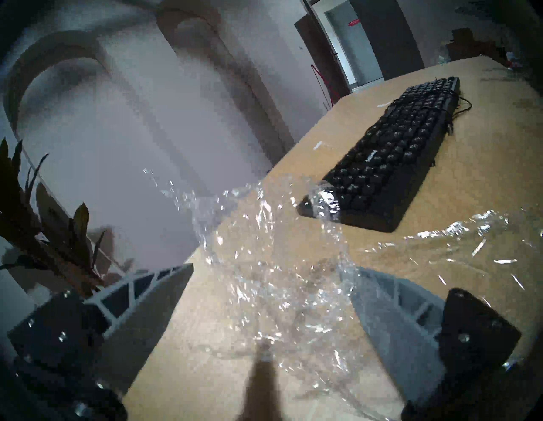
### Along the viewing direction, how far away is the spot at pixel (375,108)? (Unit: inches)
Approximately 20.5 inches

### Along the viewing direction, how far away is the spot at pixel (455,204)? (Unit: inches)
Approximately 6.7 inches

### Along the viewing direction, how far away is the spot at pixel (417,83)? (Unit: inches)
Approximately 20.5 inches

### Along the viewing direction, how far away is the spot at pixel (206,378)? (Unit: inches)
Approximately 6.5 inches

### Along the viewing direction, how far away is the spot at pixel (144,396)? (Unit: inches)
Approximately 6.7 inches

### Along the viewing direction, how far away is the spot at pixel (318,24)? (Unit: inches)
Approximately 127.2 inches

